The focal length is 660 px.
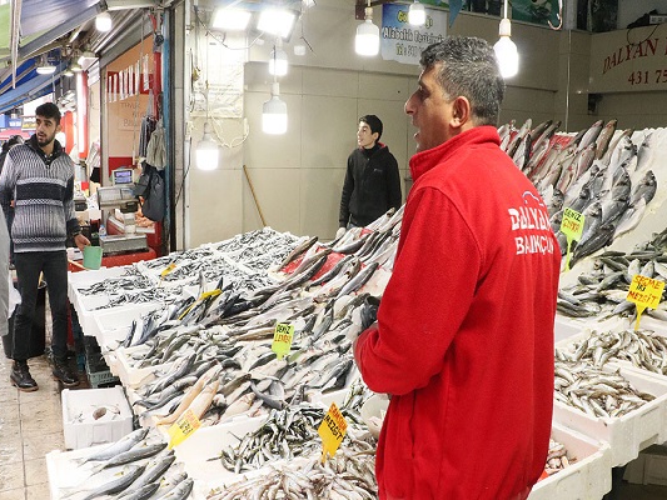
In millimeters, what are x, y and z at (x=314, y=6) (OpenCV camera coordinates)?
(-257, -3346, 9143)

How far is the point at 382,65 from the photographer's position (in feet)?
33.0

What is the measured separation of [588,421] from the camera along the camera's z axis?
2.78 m

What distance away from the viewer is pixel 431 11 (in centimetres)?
1029

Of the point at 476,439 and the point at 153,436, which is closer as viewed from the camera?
the point at 476,439

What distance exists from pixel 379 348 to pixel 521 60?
11.4 metres

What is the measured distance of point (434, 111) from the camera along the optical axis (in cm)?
175

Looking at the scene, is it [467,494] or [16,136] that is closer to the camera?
[467,494]

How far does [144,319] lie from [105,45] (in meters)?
9.26

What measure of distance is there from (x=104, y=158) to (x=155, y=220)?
7.05 meters

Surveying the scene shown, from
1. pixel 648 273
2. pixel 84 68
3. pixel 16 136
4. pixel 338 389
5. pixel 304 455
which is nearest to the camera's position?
pixel 304 455

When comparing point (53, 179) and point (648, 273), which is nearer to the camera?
point (648, 273)

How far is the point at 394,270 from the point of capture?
1701 millimetres

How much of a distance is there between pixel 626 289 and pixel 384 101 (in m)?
6.66

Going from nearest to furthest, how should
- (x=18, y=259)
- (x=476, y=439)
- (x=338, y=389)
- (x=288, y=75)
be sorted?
(x=476, y=439)
(x=338, y=389)
(x=18, y=259)
(x=288, y=75)

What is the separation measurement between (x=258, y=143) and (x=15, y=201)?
359 centimetres

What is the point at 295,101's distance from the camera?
939 centimetres

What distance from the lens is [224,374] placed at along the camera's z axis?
11.7 feet

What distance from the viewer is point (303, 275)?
198 inches

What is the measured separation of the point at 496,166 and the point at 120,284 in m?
4.91

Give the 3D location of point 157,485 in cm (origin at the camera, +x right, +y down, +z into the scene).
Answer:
(-69, 92, 261)

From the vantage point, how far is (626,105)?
1328cm

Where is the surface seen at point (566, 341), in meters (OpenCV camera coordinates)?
(1.31, 0.52, 3.72)
